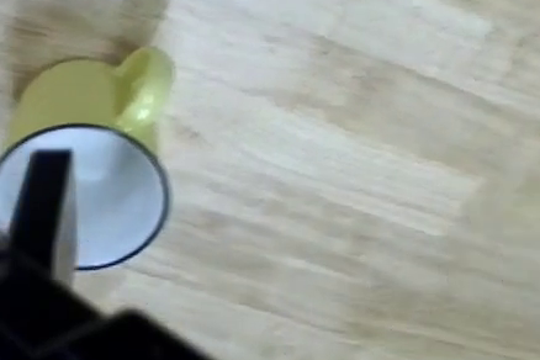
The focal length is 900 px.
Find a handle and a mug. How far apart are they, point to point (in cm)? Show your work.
Handle: pixel (144, 74), depth ~ 47.8 cm
Mug: pixel (90, 107), depth ~ 47.7 cm
Offset in the image plane ~ 3.4 cm
Depth offset = 47.8 - 47.7 = 0.1 cm
Total distance = sqrt(offset in the image plane**2 + depth offset**2) = sqrt(3.4**2 + 0.1**2) = 3.4 cm
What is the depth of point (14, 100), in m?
0.549
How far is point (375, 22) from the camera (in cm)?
53.0
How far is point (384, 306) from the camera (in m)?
0.639
